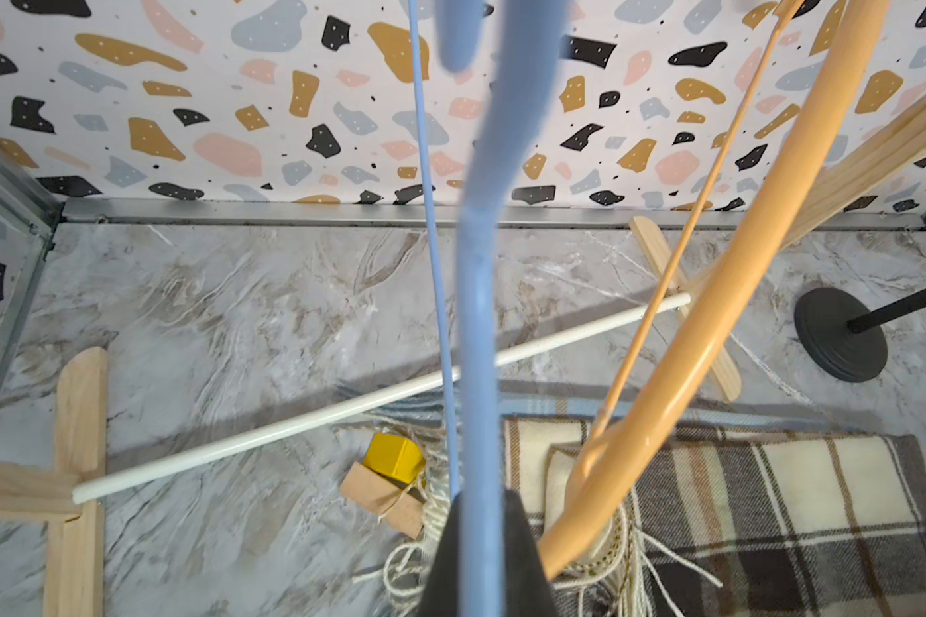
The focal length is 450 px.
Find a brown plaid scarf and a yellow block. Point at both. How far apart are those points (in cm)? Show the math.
Brown plaid scarf: at (800, 514), depth ≈ 40.8 cm
Yellow block: at (394, 456), depth ≈ 37.7 cm
Gap across the image ≈ 37.1 cm
Depth gap = 40.8 − 37.7 = 3.1 cm
Total distance = √(gap across the image² + depth gap²) = √(37.1² + 3.1²) = 37.2 cm
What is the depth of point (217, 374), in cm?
40.1
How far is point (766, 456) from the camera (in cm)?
43.1
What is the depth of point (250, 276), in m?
0.445
